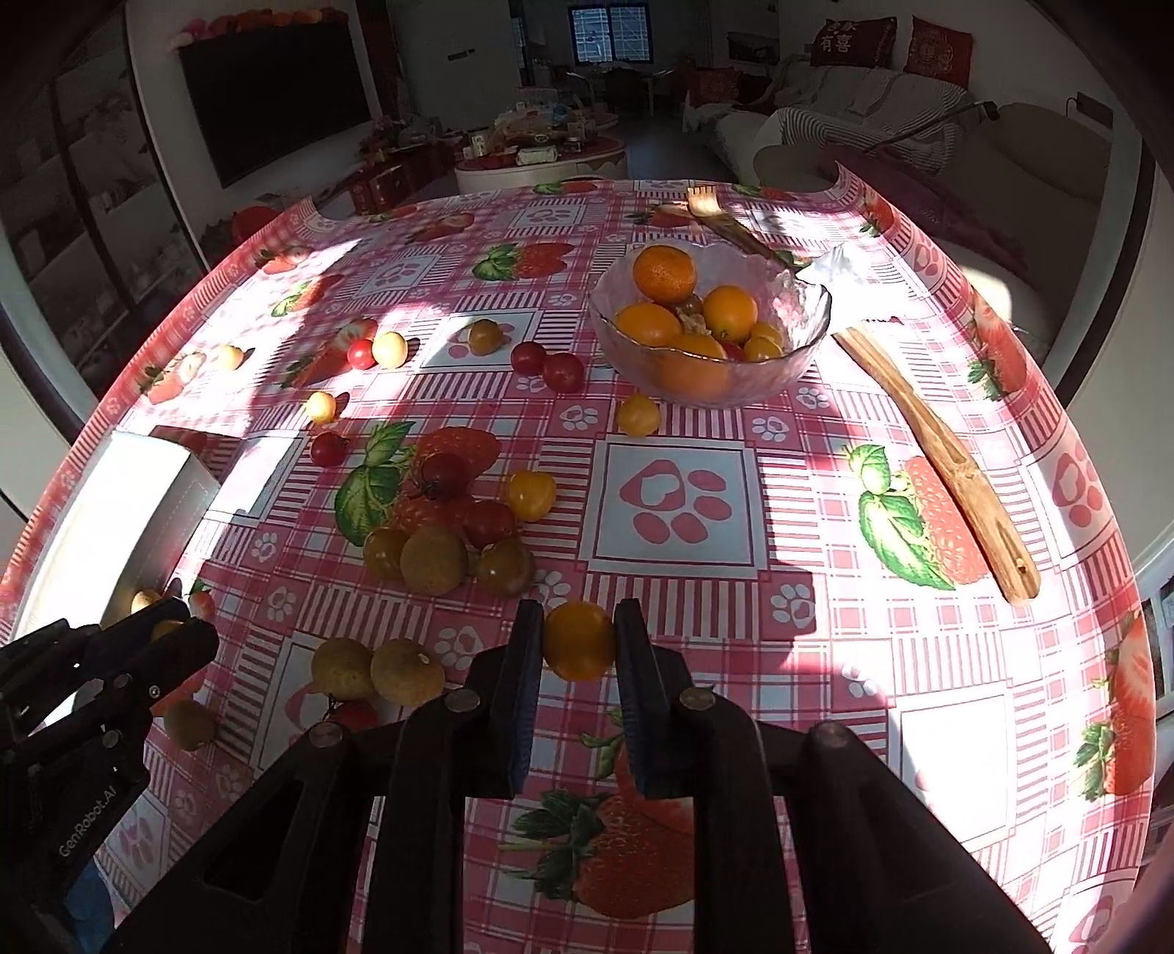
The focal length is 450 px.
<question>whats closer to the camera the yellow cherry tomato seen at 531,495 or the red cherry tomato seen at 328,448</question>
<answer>The yellow cherry tomato</answer>
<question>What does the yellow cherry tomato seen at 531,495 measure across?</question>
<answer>2.0 cm</answer>
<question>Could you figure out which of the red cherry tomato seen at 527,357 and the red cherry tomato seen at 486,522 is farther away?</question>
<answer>The red cherry tomato seen at 527,357</answer>
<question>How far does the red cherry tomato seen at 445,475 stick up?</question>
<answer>1.7 cm</answer>
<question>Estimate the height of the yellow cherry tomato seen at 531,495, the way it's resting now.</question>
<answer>1.8 cm</answer>
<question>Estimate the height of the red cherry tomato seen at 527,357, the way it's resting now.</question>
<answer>1.6 cm</answer>
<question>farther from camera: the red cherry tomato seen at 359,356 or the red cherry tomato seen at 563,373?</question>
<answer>The red cherry tomato seen at 359,356</answer>
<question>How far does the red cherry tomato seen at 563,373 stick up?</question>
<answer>1.7 cm</answer>
